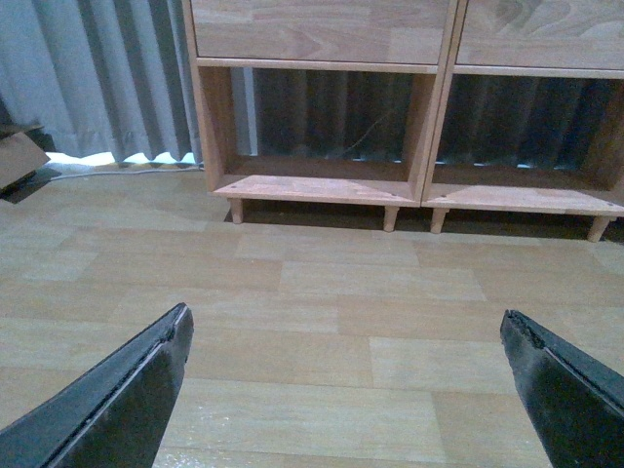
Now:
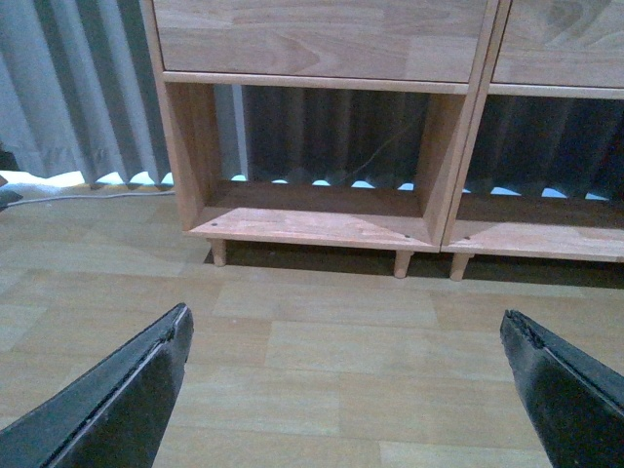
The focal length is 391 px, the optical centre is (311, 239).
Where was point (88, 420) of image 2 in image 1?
on the gripper
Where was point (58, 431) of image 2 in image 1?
on the gripper
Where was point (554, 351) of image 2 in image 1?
on the gripper
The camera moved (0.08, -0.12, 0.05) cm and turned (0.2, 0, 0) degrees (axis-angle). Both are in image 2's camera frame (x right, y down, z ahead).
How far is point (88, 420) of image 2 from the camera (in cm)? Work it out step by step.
In image 1: it moves with the camera, so can't triangulate
Depth by eye ~ 6.3 cm
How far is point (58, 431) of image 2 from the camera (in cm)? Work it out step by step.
In image 1: it moves with the camera, so can't triangulate
Depth by eye ~ 6.0 cm
